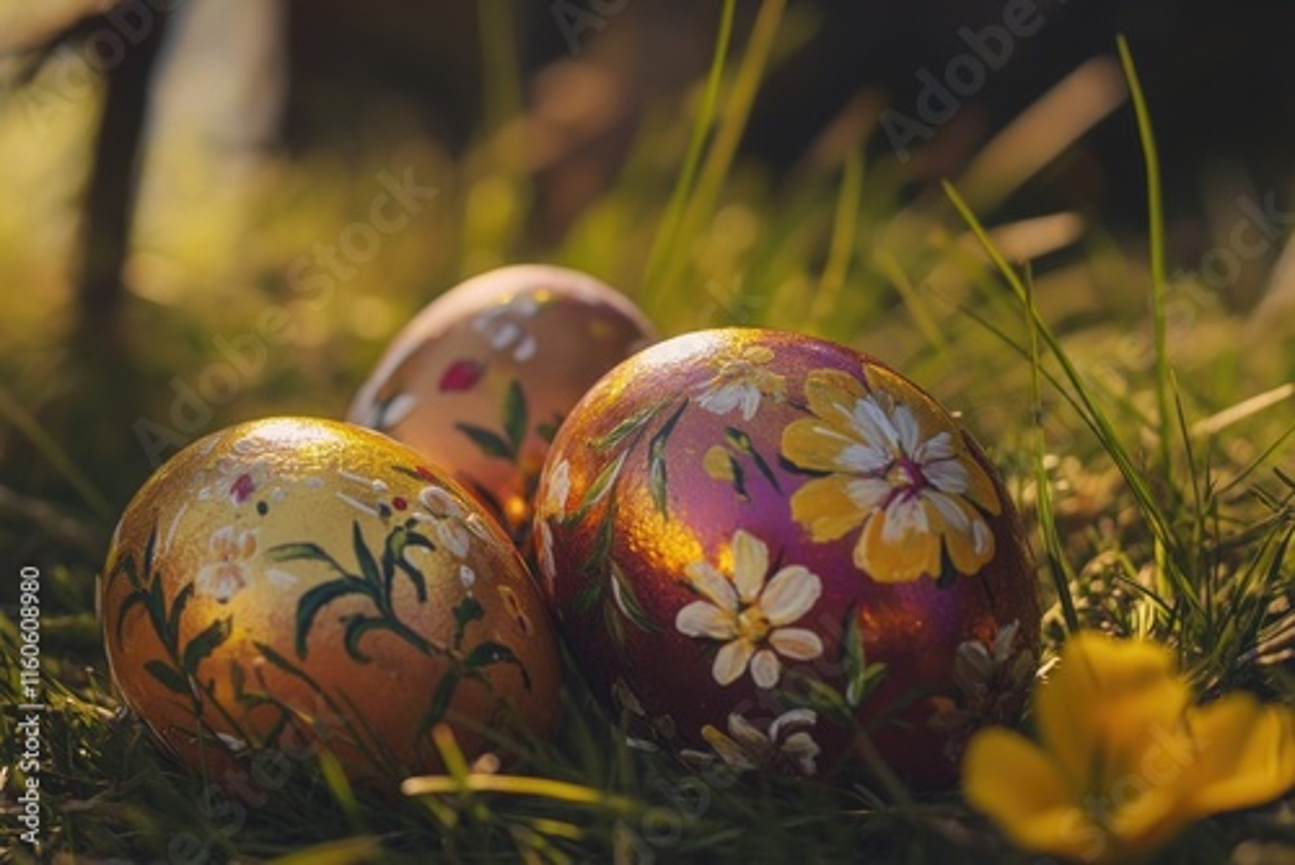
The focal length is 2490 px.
Prompt: Is the blade of grass seen at (1153, 242) nearer than 20 inches to the camera or not? (yes/no)
Response: yes

Prompt: the camera and the golden easter egg seen at (786, 558) more than 19 inches apart? (yes/no)
Response: no

Prompt: Depth of the spot at (656, 718) from the viewer? Use inches.
Response: Looks like 9.4 inches.

Prompt: In this picture, how far from the camera is the spot at (959, 571)? Use inches.
Response: About 9.1 inches.

Prompt: Report the point-to-point distance between the spot at (498, 560) and the blade of grass seen at (1153, 242). Use inches.
Response: Close to 3.2 inches.

Prompt: what's the real distance the spot at (260, 625) to the golden easter egg seen at (786, 558)
Use inches.
Response: It comes to 1.9 inches.

Prompt: What depth would a depth sensor at the camera report for the spot at (498, 560)? Use inches.
Response: It's about 9.6 inches away.

